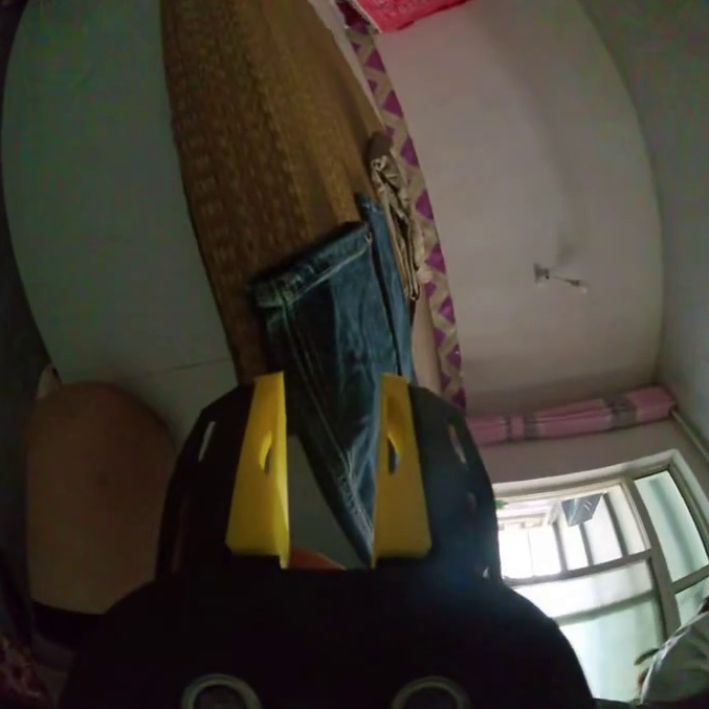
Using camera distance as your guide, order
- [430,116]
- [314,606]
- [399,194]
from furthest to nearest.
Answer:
[430,116] > [399,194] > [314,606]

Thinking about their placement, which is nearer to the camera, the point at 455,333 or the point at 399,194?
the point at 399,194

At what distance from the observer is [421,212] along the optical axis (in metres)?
1.64

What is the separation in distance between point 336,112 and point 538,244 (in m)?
1.73

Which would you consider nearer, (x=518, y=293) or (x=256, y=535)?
(x=256, y=535)

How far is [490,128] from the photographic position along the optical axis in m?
1.36

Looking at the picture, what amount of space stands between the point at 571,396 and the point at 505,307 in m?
0.88

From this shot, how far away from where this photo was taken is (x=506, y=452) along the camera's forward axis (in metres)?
1.74

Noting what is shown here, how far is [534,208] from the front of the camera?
148.7cm

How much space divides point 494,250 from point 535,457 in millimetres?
1307

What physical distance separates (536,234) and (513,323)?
583mm

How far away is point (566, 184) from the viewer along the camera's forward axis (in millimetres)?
1373

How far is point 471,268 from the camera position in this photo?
1717mm

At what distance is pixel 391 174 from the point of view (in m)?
0.43

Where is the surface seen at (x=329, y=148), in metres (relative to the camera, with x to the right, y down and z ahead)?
(-0.021, -0.193, 0.240)

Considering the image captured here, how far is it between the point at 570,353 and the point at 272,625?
2.28 m

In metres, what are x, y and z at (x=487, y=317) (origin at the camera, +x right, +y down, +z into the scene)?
(0.859, -0.243, 1.815)

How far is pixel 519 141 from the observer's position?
1349 millimetres

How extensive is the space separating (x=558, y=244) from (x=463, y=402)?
1.25 meters

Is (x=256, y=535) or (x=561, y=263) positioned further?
(x=561, y=263)

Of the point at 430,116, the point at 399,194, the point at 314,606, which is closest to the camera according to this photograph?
the point at 314,606

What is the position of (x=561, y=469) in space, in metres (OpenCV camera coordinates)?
(1.287, 0.680, 1.487)

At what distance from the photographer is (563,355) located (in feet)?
5.81
